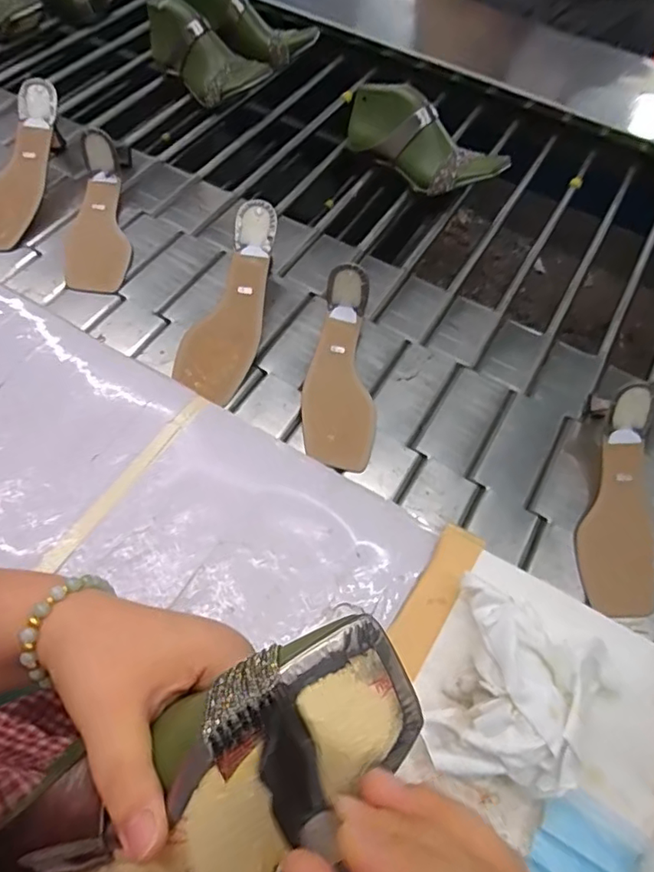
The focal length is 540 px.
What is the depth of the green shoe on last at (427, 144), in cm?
72.7
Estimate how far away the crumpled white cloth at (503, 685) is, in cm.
36.2
